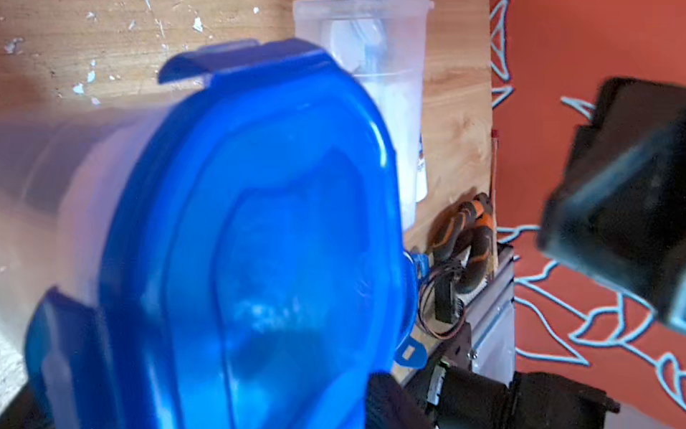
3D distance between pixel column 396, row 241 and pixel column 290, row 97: 1.9 inches.
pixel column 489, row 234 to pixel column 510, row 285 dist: 9.4 inches.
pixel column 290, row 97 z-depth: 3.4 inches.
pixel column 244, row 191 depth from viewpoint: 3.2 inches.
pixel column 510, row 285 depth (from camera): 32.0 inches.
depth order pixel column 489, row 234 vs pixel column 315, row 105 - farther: Pixel column 489, row 234.
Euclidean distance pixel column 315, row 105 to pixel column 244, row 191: 0.9 inches.
